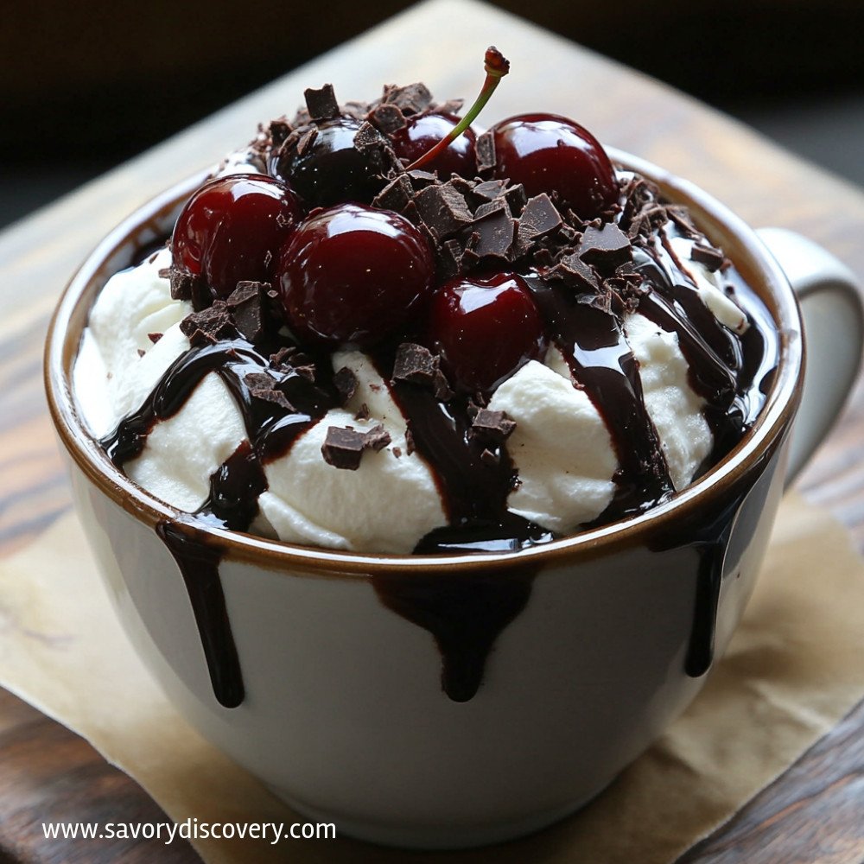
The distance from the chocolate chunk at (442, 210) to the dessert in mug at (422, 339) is 2 cm.
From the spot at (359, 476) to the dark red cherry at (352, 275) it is 3 cm.
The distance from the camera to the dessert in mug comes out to 25 cm.
